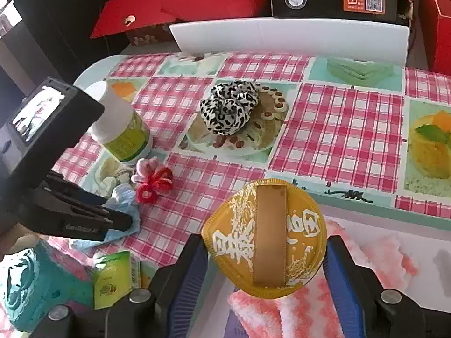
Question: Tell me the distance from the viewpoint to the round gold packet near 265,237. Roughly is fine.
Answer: 11 cm or so.

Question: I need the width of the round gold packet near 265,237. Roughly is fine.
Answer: About 5 cm.

